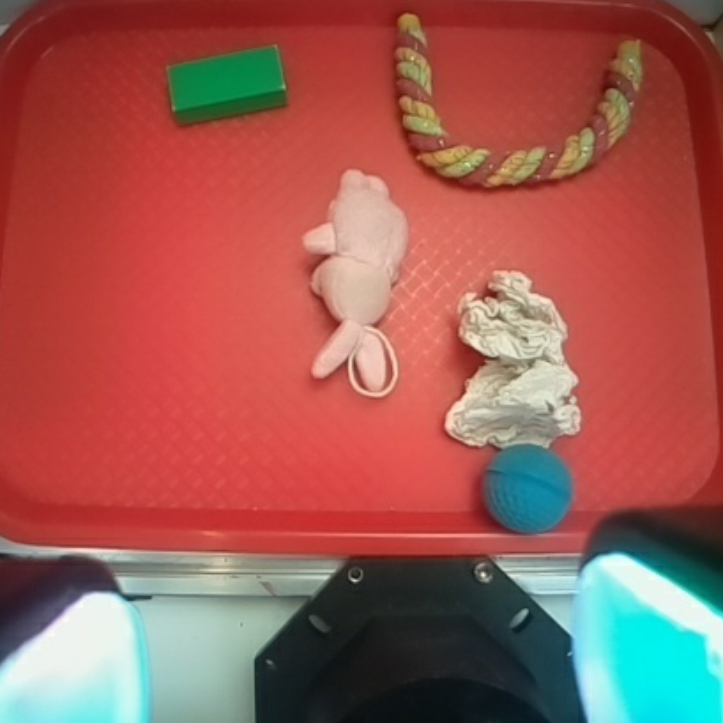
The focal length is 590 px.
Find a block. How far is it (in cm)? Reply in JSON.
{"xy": [225, 82], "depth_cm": 30.1}
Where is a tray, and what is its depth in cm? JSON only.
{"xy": [96, 372], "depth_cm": 29.1}
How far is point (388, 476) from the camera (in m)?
0.289
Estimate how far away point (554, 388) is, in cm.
26.3
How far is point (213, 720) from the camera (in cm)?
27.5
